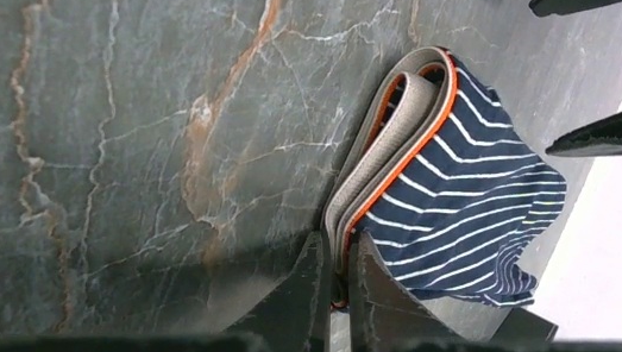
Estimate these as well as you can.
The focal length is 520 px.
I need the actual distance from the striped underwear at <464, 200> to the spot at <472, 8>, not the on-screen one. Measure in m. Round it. approx 0.07 m
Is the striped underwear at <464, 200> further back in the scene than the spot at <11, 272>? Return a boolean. true
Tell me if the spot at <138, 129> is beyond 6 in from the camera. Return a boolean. false
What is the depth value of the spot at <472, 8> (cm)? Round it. Looks like 18 cm.
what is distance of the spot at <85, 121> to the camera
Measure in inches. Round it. Around 3 in.
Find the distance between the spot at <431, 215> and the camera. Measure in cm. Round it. It's roughly 18 cm from the lens.
